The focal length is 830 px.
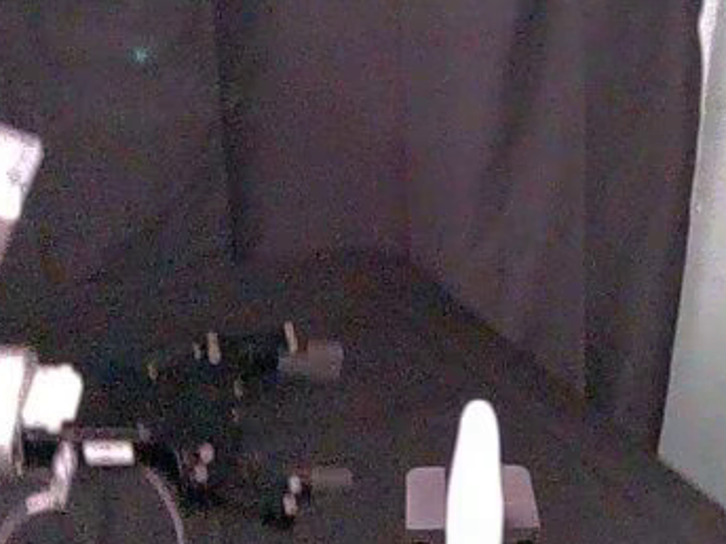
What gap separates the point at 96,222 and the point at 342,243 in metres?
0.252

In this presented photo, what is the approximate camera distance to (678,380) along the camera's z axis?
3.070 feet

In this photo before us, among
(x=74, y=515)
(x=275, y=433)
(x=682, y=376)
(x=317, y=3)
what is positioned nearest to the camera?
(x=74, y=515)

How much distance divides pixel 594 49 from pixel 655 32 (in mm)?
62

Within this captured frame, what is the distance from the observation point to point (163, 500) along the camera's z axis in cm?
53.1

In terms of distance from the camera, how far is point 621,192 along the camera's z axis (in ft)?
2.806

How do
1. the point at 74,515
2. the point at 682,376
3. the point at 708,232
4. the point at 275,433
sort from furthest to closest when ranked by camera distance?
the point at 682,376
the point at 708,232
the point at 275,433
the point at 74,515

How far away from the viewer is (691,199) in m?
0.841

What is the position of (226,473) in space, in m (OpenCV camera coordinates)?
(-0.061, 0.090, 0.393)

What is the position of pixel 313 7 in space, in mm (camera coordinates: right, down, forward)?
(-47, -252, 772)

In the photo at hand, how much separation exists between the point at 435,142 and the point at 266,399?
13.83 inches

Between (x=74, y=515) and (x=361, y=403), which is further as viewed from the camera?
(x=361, y=403)

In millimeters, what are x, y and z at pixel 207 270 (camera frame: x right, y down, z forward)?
(-155, -3, 854)

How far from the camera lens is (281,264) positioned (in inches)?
34.21

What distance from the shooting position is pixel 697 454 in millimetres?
932

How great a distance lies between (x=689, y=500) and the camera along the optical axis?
0.536 m

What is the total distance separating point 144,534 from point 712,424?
2.115ft

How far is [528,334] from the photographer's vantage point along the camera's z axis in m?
0.943

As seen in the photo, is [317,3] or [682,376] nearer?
[317,3]

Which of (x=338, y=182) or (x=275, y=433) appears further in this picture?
(x=338, y=182)

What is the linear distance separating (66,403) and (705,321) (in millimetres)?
700

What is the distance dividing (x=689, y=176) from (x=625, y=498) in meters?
0.409

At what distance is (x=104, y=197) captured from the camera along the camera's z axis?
79.0 cm
